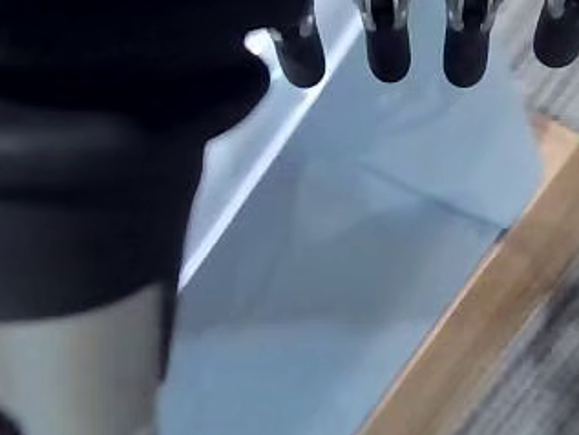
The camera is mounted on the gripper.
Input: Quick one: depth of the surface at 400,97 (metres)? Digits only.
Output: 0.236
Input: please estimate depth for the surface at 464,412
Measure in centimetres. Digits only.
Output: 57.8
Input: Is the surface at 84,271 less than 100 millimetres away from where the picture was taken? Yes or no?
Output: yes
